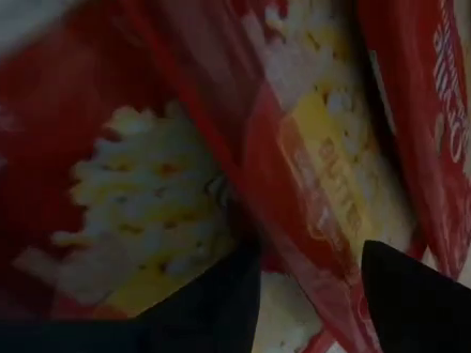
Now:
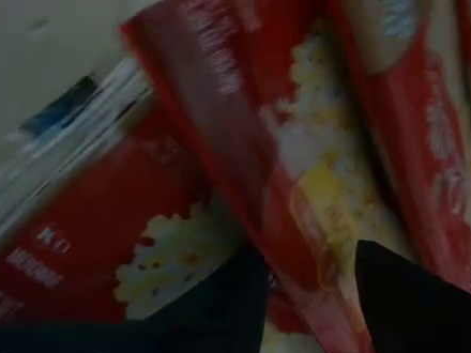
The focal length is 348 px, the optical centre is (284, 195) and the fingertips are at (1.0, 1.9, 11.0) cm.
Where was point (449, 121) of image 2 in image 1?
[455, 59]
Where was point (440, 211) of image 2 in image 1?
[440, 156]
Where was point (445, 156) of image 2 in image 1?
[449, 96]
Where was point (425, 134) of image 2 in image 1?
[431, 67]
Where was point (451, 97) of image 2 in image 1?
[458, 34]
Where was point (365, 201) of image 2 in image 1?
[362, 146]
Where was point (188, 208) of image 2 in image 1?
[164, 105]
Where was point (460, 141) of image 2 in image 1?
[464, 86]
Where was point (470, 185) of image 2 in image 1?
[470, 136]
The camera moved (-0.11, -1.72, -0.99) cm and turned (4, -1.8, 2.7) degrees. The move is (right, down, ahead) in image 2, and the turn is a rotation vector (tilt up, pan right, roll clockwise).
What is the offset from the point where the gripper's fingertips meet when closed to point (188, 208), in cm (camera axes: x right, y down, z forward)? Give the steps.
In image 1: (164, 105)
Lens distortion: small
Without the rotation = (164, 105) rotated by (-4, 1.8, -2.7) degrees = (174, 137)
Shift in y = 137 − 208 = -71 px
Pixels from centre = 137 − 195 = -58 px
Depth = (focal length × move down − pixels from centre × move ahead) / shift = (348 × (-1.72) − (-58) × (-0.99)) / (-71) = (-598.56 − 57.42) / (-71) = -655.98 / (-71) = 9.2 cm
Right of the camera = (x − centre x) × depth / focal length = (188 − 284) × 9.2 / 348 = -2.5 cm
Down from the camera = (y − centre y) × depth / focal length = (208 − 195) × 9.2 / 348 = 0.3 cm
From the fingertips = (right, down, depth) − fingertips = (-2.5, 0.3, 9.2) − (1.0, 1.9, 11.0) = (-3.5, -1.6, -1.8) cm
Between the fingers? no
